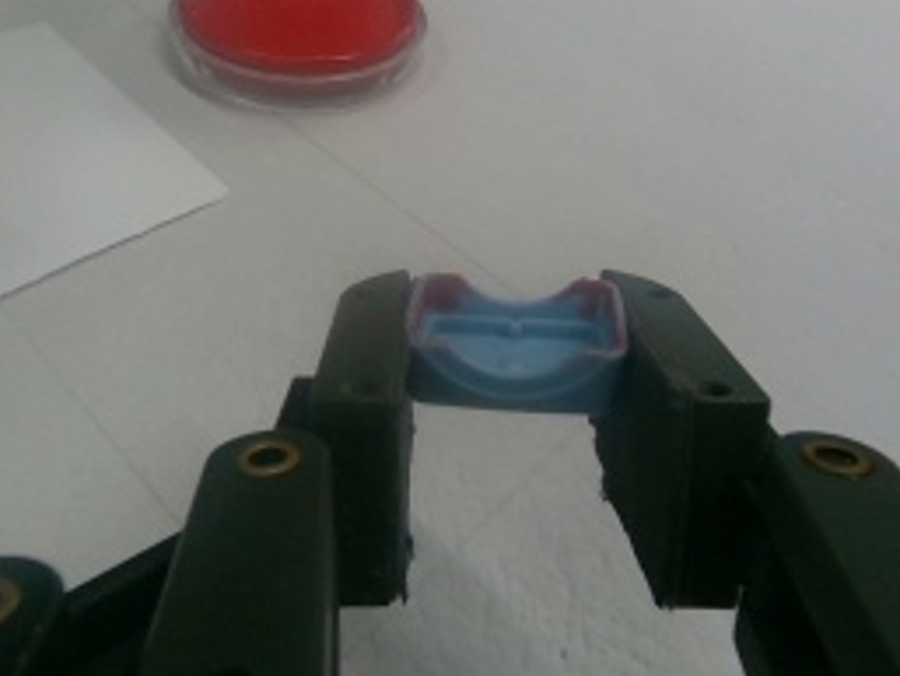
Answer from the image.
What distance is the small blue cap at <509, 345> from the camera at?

Approx. 80 mm

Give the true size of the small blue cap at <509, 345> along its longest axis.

Approx. 23 mm

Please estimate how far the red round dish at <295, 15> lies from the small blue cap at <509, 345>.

Approx. 189 mm

